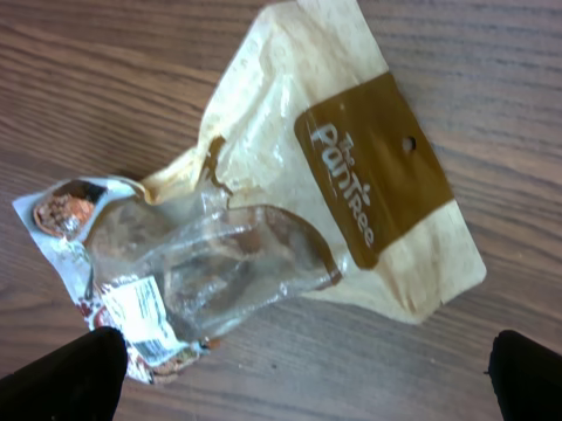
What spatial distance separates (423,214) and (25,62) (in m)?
0.24

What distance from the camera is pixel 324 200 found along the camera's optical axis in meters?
0.15

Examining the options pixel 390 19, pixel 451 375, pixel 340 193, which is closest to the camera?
pixel 340 193

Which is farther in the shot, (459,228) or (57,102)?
(57,102)

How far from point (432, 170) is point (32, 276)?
0.26 metres

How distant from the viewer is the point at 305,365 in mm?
219

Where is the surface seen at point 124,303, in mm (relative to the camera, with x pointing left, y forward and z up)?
(80, 203, -48)

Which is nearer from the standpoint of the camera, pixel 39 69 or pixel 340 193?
pixel 340 193

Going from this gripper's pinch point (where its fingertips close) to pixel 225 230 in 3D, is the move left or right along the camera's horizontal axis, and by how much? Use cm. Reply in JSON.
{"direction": "left", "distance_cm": 3.3}

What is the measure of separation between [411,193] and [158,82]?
0.14m

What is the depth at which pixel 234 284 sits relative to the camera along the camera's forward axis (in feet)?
0.59

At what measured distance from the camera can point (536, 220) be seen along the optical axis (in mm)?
171

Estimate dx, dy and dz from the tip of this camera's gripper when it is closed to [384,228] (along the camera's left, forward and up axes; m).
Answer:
(-0.037, 0.065, 0.027)

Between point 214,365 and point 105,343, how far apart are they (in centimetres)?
15.9

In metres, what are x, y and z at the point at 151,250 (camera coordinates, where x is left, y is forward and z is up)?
(0.064, 0.195, -0.020)

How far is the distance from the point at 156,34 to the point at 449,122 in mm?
156

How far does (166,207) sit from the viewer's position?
0.670 ft

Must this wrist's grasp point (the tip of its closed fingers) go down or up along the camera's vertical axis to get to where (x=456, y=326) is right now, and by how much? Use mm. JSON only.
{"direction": "down", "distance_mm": 26}

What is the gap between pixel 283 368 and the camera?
0.22 m

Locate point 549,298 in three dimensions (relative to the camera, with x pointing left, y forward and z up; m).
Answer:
(-0.132, 0.176, -0.044)

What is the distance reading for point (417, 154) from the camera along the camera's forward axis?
17.1cm

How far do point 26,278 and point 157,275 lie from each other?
0.415 ft

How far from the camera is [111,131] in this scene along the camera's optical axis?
8.71 inches

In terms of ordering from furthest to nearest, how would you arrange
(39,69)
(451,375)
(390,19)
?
(39,69) > (451,375) > (390,19)

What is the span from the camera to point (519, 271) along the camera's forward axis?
0.582 feet

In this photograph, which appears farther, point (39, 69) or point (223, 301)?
point (39, 69)

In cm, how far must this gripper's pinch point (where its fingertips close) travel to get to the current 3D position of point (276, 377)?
14.6
